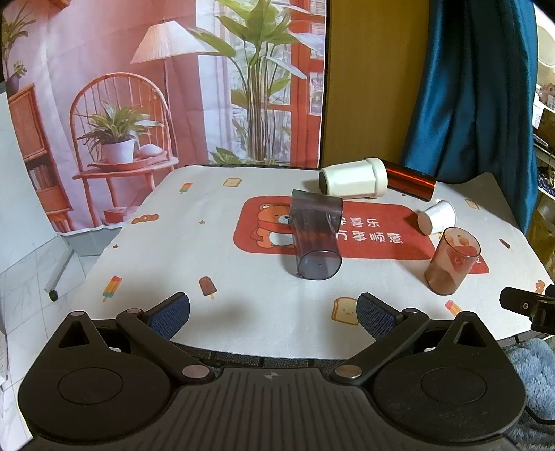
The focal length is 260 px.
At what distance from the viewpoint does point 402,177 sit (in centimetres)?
55.0

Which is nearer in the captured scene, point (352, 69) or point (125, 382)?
point (125, 382)

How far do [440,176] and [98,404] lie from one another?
2.679ft

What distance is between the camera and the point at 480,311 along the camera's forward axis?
30.1cm

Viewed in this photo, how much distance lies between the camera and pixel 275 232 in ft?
1.51

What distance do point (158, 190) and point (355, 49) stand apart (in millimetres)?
657

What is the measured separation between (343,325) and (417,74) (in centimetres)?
61.3

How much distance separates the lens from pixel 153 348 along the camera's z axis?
6.8cm

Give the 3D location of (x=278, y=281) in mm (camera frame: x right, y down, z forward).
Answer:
(9, 68, 373)

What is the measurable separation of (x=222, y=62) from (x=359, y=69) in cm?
39.4

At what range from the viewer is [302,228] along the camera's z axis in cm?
38.4

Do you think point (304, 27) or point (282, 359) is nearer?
point (282, 359)

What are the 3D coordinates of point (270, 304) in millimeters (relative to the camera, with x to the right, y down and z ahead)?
(-2, 94, 341)

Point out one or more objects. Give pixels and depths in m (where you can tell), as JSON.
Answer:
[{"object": "white patterned cloth", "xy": [243, 278], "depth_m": 0.376}, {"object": "printed backdrop", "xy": [156, 87], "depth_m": 0.643}, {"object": "smoky grey clear cup", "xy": [314, 239]}, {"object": "cream cup", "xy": [354, 183], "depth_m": 0.499}]

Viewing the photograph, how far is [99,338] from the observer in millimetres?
66

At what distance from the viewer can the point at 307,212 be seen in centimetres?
40.9

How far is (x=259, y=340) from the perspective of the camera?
0.981 feet

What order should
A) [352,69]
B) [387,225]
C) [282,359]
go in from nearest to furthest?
[282,359] < [387,225] < [352,69]
